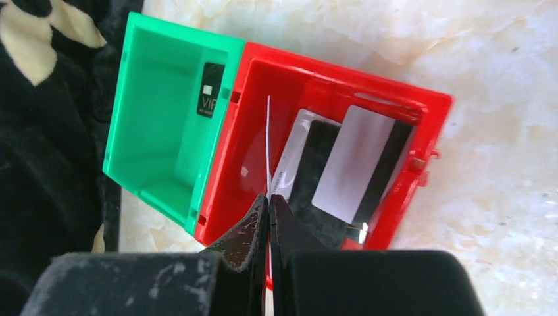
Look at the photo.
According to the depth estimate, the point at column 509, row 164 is 17.8 centimeters from the camera.
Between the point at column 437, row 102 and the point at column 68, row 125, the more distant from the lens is the point at column 68, row 125.
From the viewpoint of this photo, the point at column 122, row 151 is 25.8 centimeters away.
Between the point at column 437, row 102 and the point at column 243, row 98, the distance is 10.8 centimeters.
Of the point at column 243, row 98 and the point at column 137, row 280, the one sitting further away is the point at column 243, row 98.
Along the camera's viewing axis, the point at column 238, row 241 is 8.4 centimeters out.
